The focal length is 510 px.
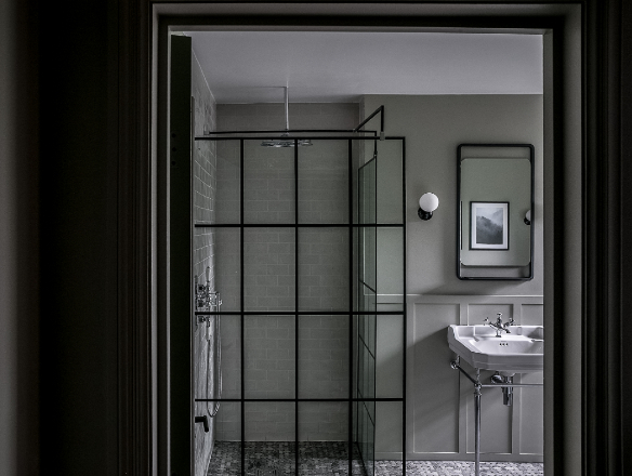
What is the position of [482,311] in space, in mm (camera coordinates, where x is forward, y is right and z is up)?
(3296, 1075, -473)

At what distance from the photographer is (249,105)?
3460mm

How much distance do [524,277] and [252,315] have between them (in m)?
1.94

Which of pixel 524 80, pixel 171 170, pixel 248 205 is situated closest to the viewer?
pixel 171 170

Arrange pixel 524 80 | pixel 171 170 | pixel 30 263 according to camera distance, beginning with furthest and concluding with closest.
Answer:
pixel 524 80
pixel 171 170
pixel 30 263

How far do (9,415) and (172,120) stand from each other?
2.25 ft

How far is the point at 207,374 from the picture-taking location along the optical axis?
2226 millimetres

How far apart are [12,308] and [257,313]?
4.62 ft

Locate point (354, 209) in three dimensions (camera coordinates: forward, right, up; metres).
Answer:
(2.36, 0.18, 0.13)

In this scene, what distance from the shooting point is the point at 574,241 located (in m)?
1.06

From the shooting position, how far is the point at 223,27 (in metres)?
1.09

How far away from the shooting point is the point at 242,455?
2.24m

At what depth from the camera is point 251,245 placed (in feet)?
7.40

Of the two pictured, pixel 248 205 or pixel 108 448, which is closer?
pixel 108 448

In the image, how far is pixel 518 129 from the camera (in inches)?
130

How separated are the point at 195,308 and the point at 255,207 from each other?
521mm

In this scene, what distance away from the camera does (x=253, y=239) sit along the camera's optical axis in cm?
226

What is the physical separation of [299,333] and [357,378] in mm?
362

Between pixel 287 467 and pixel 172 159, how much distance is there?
170 cm

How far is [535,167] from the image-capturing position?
332 cm

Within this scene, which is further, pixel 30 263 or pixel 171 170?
pixel 171 170

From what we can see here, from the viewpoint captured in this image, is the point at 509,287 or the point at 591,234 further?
the point at 509,287

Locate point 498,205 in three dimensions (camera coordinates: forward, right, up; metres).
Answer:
(3.30, 1.18, 0.21)
